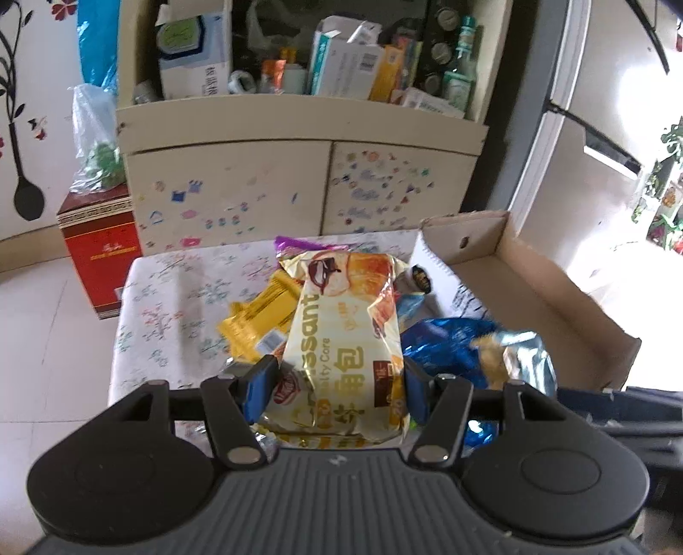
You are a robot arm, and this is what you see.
- Give me the depth of the point at (x=595, y=377). Answer in a sentence.
- The scene depth at the point at (x=595, y=377) is 29.5 cm.
- Could you estimate how far the point at (x=163, y=321) is from the camera? Answer in a sentence.
- Relative to the camera, the point at (x=163, y=321) sits at a depth of 30.3 cm.
- Depth of the point at (x=416, y=62) from the viewer? Answer in a sentence.
- The z-distance from the camera to the point at (x=416, y=62) is 40.5 cm.
- the depth at the point at (x=470, y=233)? Answer in a sentence.
- Looking through the camera, the point at (x=470, y=233) is about 41.1 cm away.
- Quick one: depth of the point at (x=170, y=90)? Answer in a sentence.
- The z-distance from the camera to the point at (x=170, y=90) is 28.5 cm.
